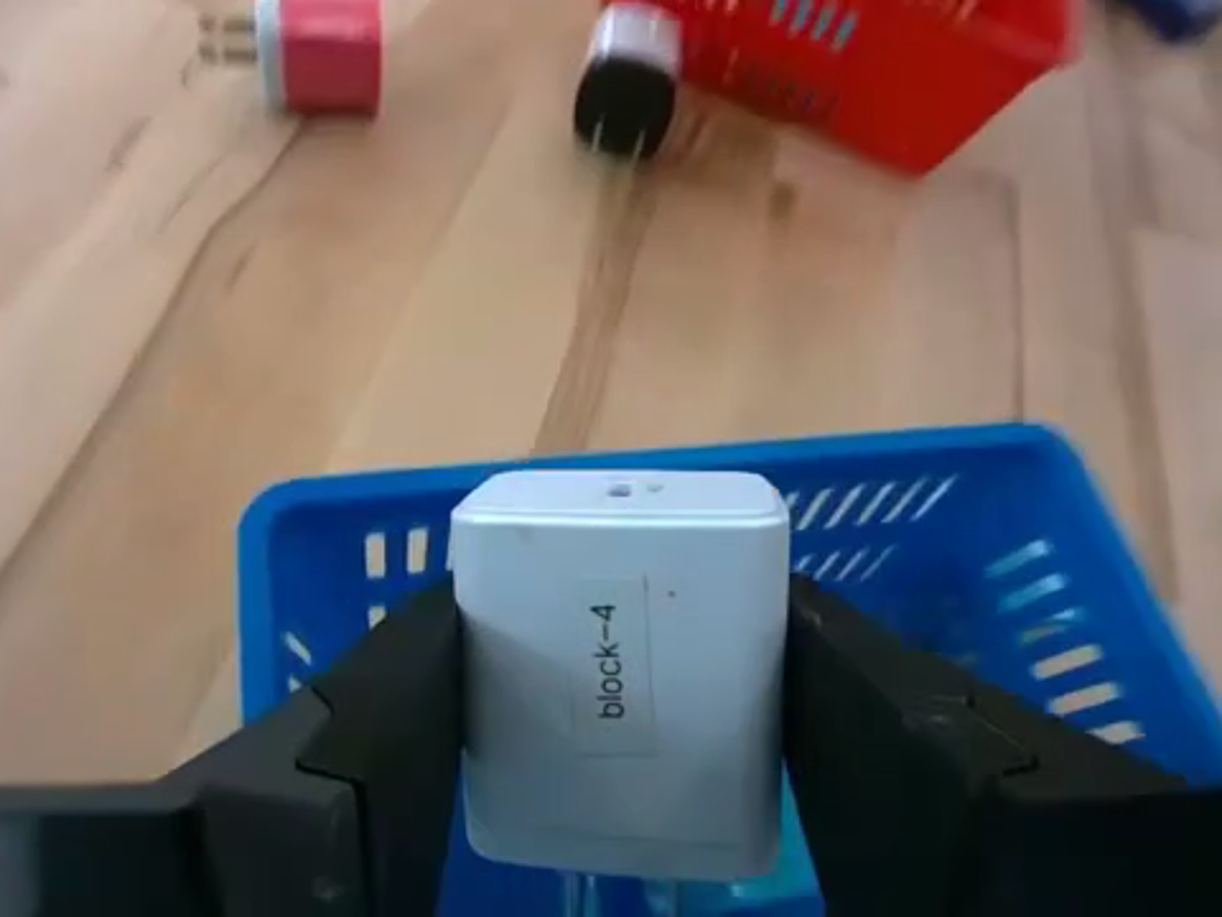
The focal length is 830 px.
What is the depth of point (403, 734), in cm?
6.9
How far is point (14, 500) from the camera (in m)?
0.176
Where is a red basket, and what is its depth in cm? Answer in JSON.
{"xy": [887, 72], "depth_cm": 25.3}
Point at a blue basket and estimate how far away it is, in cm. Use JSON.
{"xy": [955, 531], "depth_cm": 17.0}
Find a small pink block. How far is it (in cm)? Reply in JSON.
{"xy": [327, 90], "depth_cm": 23.5}
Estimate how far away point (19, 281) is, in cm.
20.2
